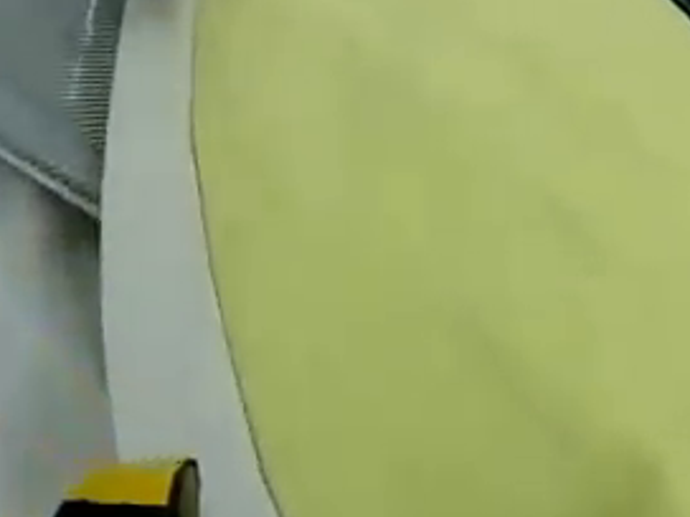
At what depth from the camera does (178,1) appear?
0.25 metres

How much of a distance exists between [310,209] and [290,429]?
7.2 cm

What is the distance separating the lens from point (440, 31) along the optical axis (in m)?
0.21

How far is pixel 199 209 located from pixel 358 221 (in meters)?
0.06

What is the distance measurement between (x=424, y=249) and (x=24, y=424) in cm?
17.2

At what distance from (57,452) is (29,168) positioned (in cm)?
11.1

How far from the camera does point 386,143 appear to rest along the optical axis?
187 millimetres

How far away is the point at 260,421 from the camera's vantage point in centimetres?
14.8

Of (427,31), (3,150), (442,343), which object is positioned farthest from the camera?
(427,31)

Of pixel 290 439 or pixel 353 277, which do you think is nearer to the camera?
pixel 290 439

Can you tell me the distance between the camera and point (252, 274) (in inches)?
6.68

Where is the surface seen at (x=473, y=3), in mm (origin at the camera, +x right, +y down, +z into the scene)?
(55, -115, 218)

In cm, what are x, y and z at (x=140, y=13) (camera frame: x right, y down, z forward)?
(-11.4, -12.6, 25.1)

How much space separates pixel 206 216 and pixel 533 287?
111 millimetres

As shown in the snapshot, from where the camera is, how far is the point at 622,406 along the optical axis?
13.3 centimetres

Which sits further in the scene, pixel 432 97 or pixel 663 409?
pixel 432 97

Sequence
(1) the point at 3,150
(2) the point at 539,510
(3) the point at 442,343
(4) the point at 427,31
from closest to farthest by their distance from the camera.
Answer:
(2) the point at 539,510, (3) the point at 442,343, (1) the point at 3,150, (4) the point at 427,31

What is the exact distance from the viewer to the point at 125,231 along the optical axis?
0.606 ft

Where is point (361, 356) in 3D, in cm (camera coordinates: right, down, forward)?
(0.4, 2.8, 15.3)

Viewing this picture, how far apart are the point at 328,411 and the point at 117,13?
0.27 metres

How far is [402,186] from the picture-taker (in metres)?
0.18

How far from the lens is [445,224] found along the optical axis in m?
0.17

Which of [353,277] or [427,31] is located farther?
[427,31]
